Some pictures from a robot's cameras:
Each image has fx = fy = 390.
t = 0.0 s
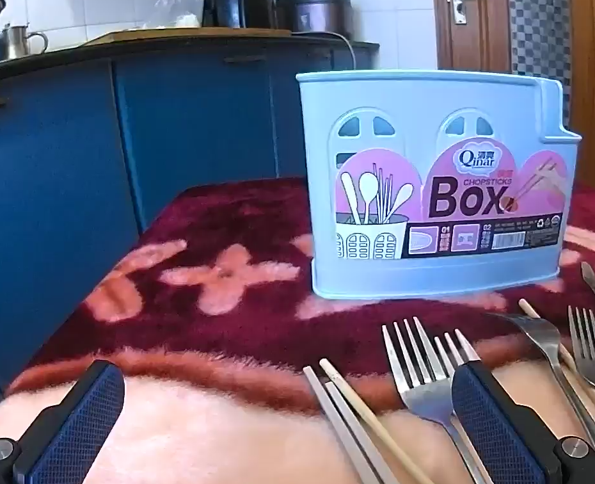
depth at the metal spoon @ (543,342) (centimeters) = 15.9
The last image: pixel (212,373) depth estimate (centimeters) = 18.2
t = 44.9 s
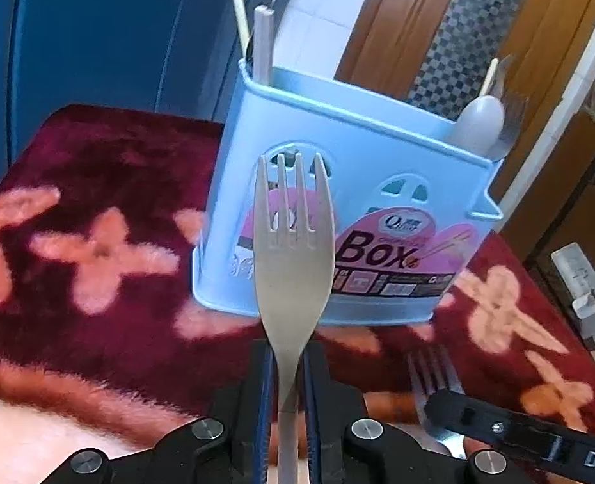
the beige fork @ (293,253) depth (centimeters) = 12.4
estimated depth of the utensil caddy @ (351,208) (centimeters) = 20.6
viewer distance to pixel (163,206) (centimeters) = 30.4
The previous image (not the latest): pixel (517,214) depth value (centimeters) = 22.6
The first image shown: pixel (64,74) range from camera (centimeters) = 50.8
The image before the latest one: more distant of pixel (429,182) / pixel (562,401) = pixel (429,182)
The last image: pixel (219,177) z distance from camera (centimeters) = 20.6
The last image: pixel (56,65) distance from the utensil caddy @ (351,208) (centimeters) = 64.0
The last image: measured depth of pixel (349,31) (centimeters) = 141.2
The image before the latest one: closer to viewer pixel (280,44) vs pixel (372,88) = pixel (372,88)
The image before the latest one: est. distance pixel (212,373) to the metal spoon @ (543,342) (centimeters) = 16.2
